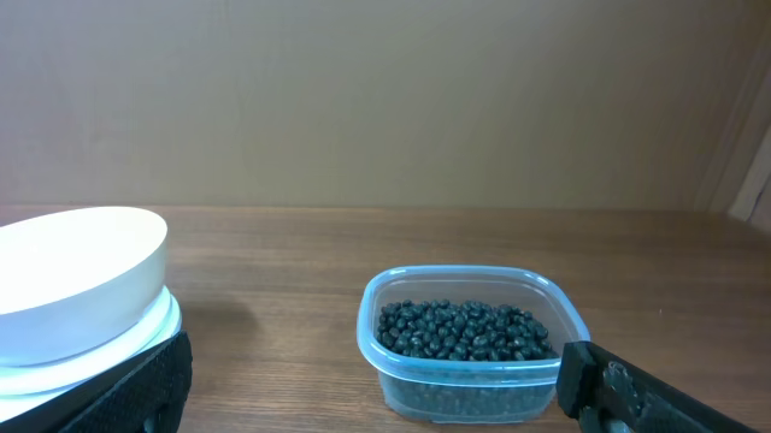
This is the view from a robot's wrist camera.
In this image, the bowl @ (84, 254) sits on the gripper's left.
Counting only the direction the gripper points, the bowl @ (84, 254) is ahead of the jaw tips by 26 centimeters.
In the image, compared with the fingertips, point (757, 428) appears lower.
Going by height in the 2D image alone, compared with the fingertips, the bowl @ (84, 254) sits higher.
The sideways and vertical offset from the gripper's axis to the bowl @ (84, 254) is 30 centimeters to the left and 12 centimeters down.
